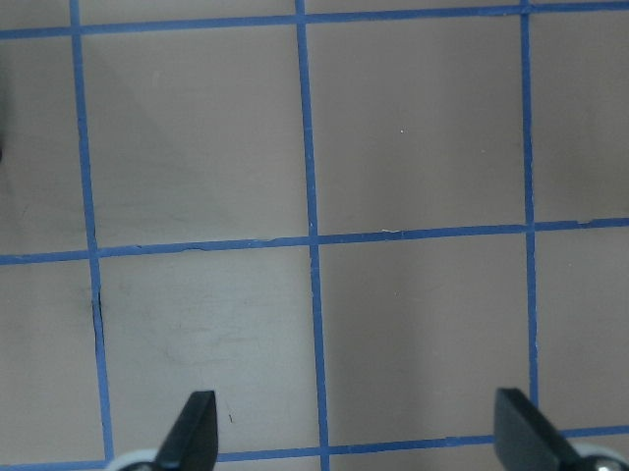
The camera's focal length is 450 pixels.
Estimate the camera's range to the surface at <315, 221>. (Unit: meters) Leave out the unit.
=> 0.497
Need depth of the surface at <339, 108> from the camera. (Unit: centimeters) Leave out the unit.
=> 49.1
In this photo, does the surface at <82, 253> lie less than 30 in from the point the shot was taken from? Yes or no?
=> yes
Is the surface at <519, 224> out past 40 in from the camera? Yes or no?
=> no
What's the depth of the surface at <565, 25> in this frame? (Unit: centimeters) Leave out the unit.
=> 49.2
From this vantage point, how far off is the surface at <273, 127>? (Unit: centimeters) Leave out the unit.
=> 49.1
